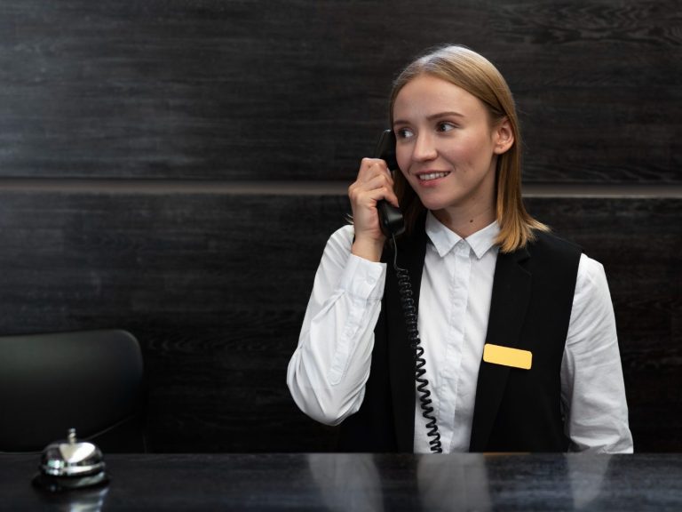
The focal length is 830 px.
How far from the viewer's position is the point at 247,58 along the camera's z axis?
2246 millimetres

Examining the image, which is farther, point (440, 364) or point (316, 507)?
point (440, 364)

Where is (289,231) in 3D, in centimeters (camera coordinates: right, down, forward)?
(-14, -7, 229)

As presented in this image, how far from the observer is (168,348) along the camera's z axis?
2322 millimetres

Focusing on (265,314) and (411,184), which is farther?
(265,314)

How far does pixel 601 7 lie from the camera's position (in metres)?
2.26

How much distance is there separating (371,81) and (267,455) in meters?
1.31

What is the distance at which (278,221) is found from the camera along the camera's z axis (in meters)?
2.29

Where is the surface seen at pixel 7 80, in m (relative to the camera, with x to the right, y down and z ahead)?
(-0.90, -0.47, 2.23)

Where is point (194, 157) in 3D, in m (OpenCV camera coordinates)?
(-0.40, -0.27, 2.27)

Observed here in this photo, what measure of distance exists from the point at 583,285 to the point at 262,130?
0.99 m

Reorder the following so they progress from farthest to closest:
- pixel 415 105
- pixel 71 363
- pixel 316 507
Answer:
pixel 71 363 > pixel 415 105 > pixel 316 507

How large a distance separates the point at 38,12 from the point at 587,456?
181cm

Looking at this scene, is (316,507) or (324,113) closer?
(316,507)

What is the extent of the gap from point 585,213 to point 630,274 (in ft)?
0.70

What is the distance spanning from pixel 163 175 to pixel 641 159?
1.32m

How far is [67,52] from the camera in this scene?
223 centimetres

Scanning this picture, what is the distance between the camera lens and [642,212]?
231 centimetres

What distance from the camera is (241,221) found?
2289mm

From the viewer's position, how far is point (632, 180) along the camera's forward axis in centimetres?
230

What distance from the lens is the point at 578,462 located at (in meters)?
1.18

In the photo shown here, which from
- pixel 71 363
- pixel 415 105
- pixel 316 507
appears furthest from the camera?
pixel 71 363

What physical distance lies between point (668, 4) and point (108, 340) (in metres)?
1.73
